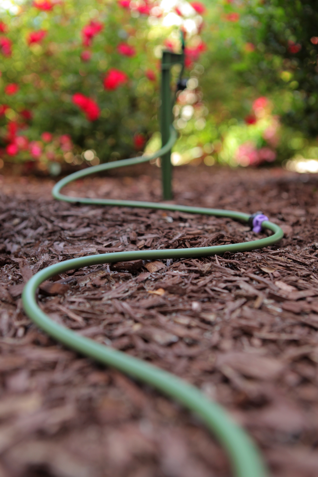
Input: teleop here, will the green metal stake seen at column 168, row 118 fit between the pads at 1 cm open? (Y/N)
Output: N
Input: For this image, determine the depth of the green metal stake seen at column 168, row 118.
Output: 0.807 m
